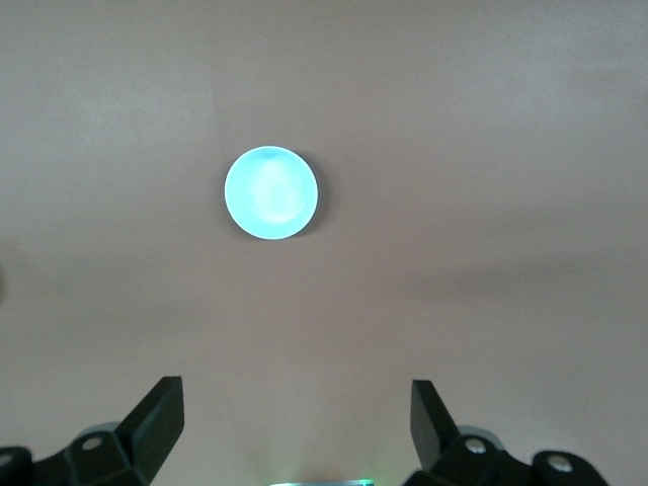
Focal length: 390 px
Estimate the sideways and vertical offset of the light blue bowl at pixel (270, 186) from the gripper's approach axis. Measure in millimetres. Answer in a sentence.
Aligning the claw with the light blue bowl at pixel (270, 186) in gripper coordinates takes 63mm left and 95mm up.
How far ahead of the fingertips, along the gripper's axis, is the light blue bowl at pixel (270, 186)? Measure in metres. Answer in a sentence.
Measured along the approach axis, the fingertips are short of the light blue bowl at pixel (270, 186) by 0.393m.
